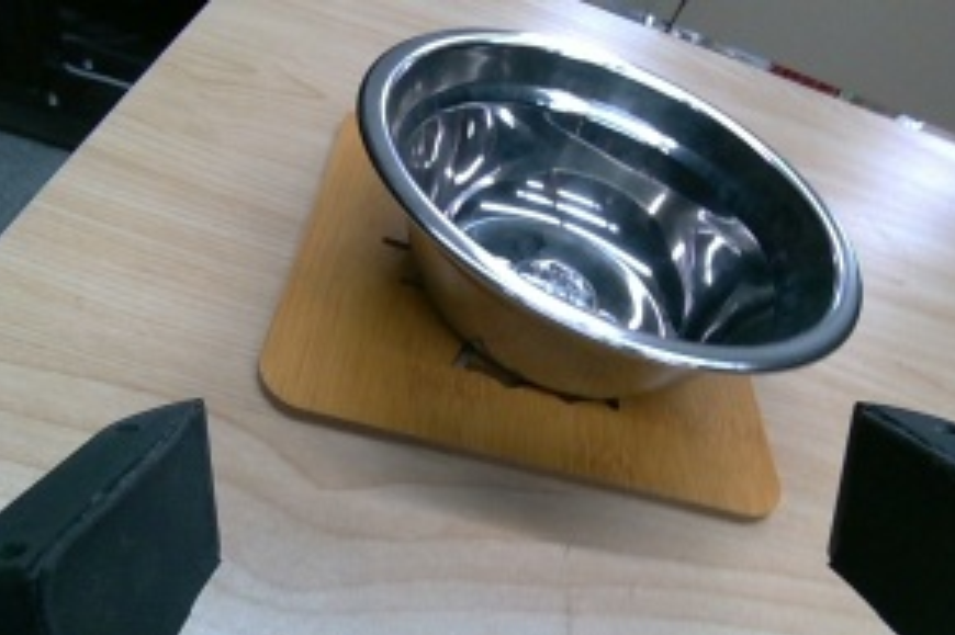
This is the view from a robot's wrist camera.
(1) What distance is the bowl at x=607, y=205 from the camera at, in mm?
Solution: about 237 mm
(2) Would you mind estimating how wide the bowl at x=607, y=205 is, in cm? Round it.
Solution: about 12 cm
